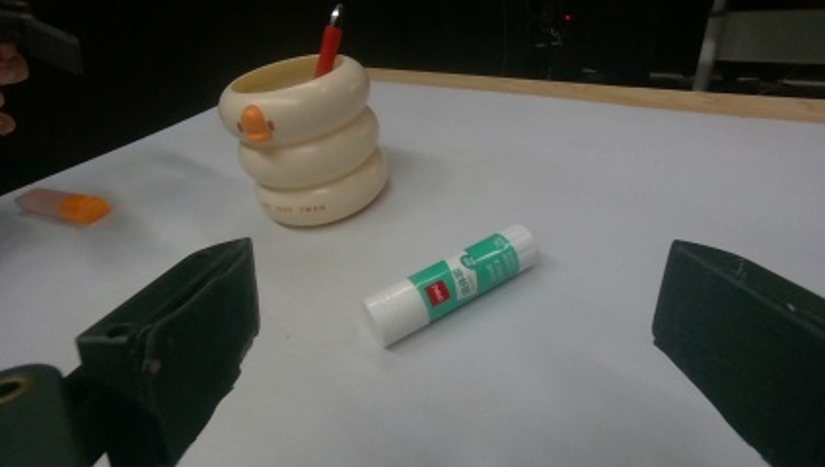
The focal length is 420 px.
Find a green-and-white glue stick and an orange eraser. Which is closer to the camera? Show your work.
Green-and-white glue stick: at (450, 285), depth ≈ 20.9 cm
Orange eraser: at (67, 207), depth ≈ 37.8 cm
Comparison: 20.9 < 37.8
Answer: green-and-white glue stick
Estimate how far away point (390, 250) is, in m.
0.273
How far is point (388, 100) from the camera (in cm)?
49.9
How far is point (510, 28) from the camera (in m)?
1.461
